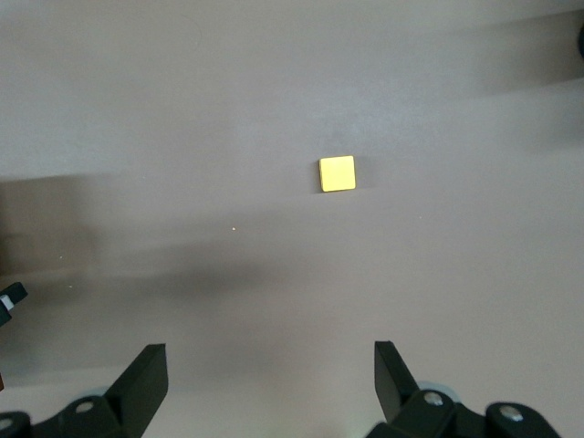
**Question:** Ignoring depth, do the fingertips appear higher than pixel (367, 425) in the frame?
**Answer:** Yes.

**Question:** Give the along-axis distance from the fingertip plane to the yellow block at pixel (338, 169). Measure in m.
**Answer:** 0.376 meters from the fingertips.

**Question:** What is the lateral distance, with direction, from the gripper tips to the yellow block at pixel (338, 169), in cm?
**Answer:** Around 8.0 centimeters to the right.

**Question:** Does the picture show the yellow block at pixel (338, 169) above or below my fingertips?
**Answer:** In the picture, the yellow block at pixel (338, 169) is above the fingertips.

